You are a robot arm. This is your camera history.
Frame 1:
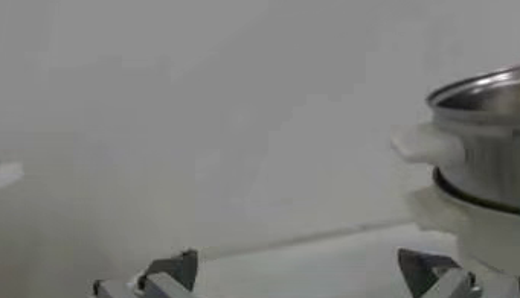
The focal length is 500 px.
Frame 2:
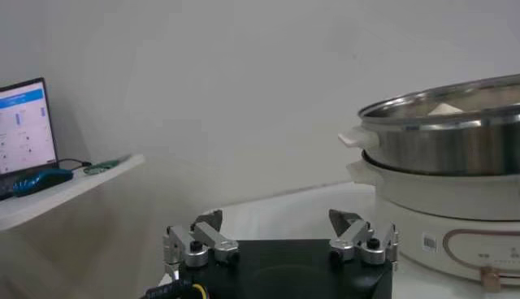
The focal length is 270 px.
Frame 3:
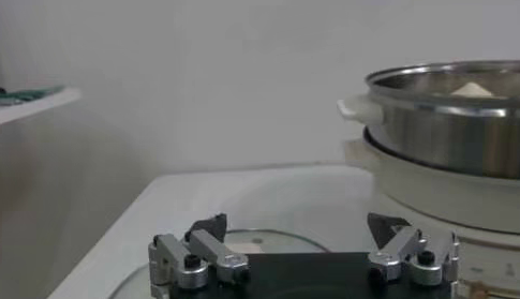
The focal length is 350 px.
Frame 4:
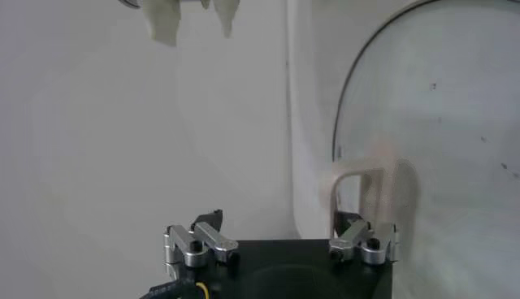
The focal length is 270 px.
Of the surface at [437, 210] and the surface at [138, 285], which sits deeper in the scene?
surface at [138, 285]
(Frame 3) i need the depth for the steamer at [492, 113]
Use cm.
28.2
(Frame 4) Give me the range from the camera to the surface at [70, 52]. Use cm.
50.3
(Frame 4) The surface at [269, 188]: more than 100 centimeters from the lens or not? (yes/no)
no
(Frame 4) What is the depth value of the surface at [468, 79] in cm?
14.7
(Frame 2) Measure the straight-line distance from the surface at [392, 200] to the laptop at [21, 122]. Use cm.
88.7
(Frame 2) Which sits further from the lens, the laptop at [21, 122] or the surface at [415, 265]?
laptop at [21, 122]
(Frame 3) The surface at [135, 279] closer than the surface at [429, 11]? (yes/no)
yes
